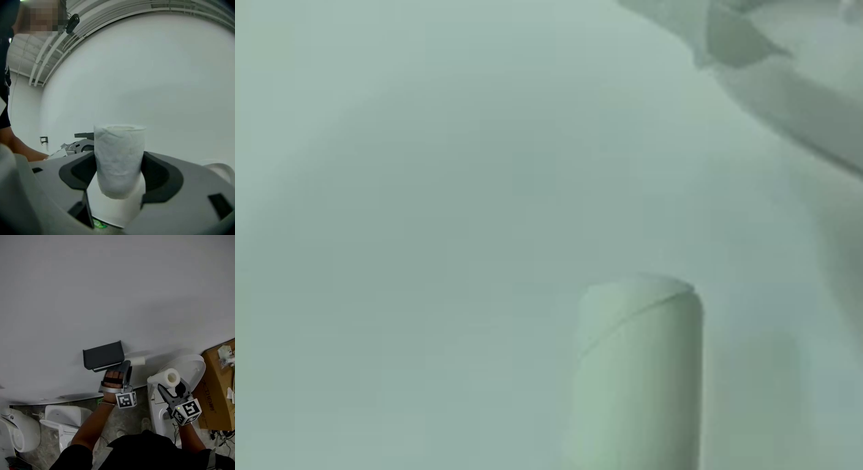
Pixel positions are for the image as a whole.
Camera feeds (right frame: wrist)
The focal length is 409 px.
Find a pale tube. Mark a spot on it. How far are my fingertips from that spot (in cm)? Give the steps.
Where the fingertips would meet: at (634, 469), depth ≈ 11.0 cm
Pale tube: at (638, 406), depth ≈ 11.5 cm
Ahead = object depth - fingertip depth = 11.5 - 11.0 = 0.5 cm
Right of the fingertips ≈ 0.1 cm
Down from the fingertips ≈ -1.7 cm
Distance = sqrt(ahead^2 + right^2 + down^2) = sqrt(0.5^2 + 0.1^2 + (-1.7)^2) = 1.8 cm
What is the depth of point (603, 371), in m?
0.119
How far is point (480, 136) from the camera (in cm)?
33.3
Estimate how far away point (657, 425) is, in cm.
11.4
